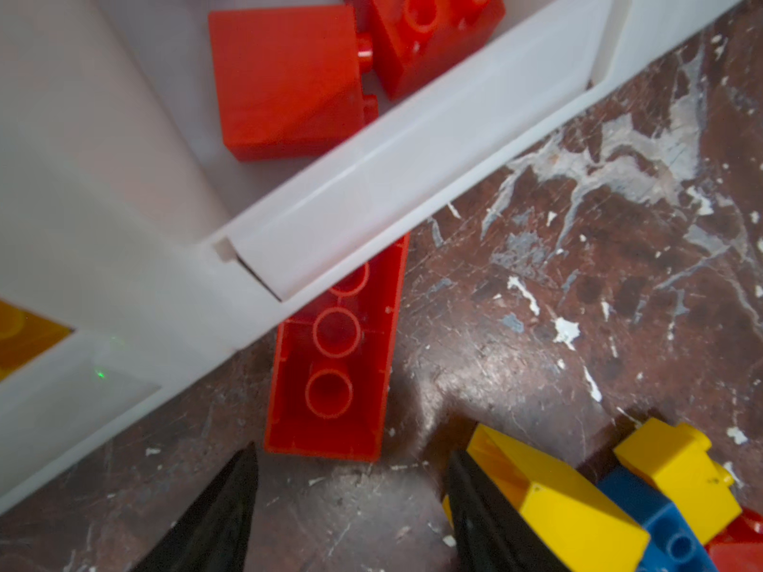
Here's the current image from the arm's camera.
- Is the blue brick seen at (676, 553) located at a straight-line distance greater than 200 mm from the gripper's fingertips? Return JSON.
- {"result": false}
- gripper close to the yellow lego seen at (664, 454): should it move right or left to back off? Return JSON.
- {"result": "left"}
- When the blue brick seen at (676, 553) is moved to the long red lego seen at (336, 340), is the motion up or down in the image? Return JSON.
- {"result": "up"}
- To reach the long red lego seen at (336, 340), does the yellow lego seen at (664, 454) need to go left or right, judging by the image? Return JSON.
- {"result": "left"}
